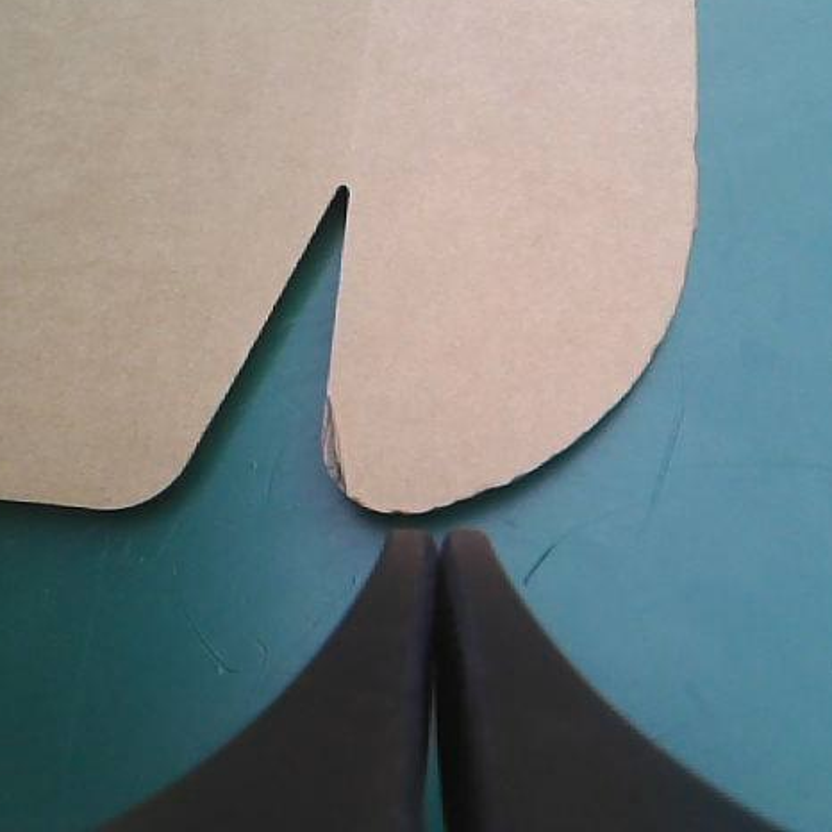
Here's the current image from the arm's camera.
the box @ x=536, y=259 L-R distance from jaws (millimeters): 28 right
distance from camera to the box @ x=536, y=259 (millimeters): 242
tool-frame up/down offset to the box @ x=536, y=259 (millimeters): 14 up
